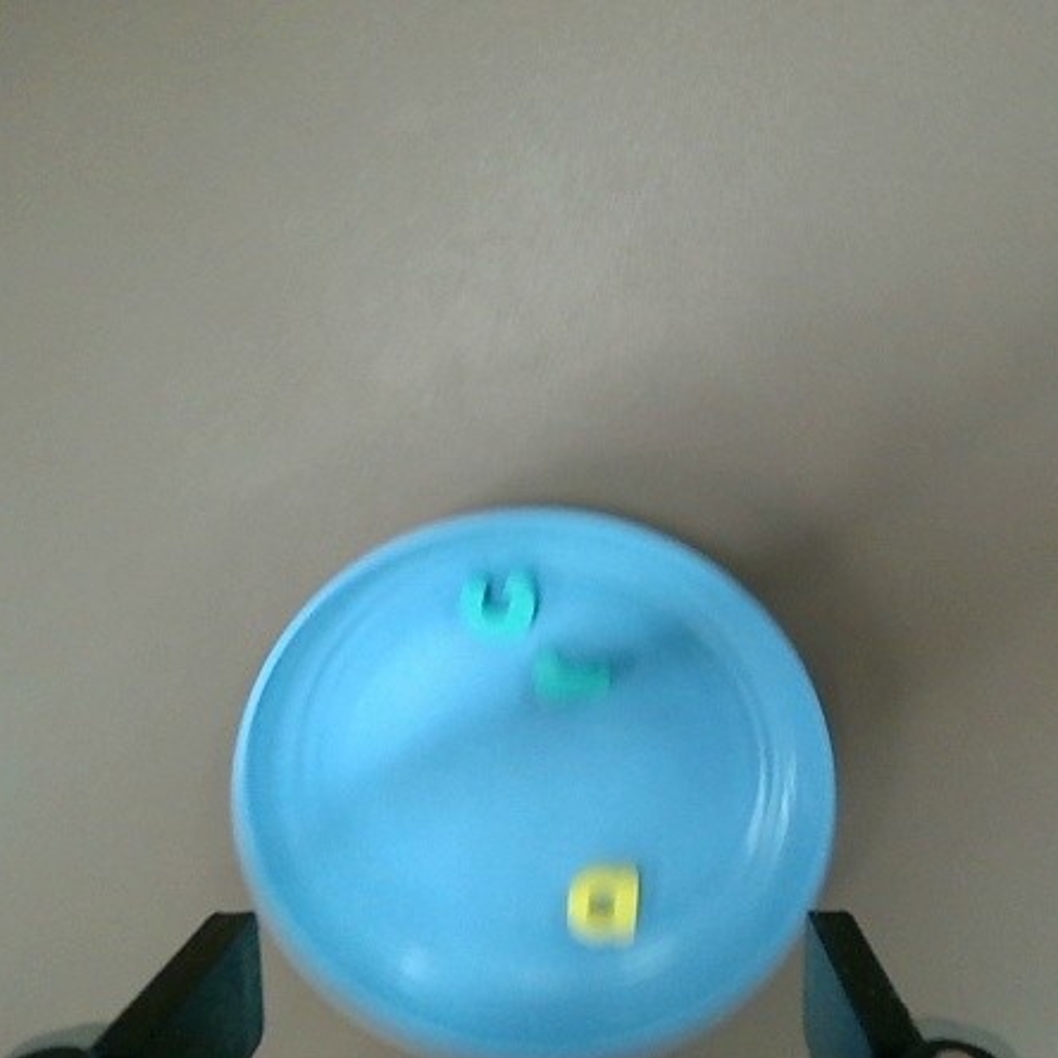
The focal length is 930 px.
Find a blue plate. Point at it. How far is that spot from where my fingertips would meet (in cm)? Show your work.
Where the fingertips would meet: pixel (535, 931), depth ~ 16.4 cm
Blue plate: pixel (534, 780), depth ~ 32.2 cm
Forward = object depth - fingertip depth = 32.2 - 16.4 = 15.8 cm
Right of the fingertips ~ -1.0 cm
Down from the fingertips ~ 0.7 cm
Total distance = sqrt(forward**2 + right**2 + down**2) = sqrt(15.8**2 + (-1.0)**2 + 0.7**2) = 15.8 cm
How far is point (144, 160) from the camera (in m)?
0.282
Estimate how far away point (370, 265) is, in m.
0.289
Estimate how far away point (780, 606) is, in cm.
31.3
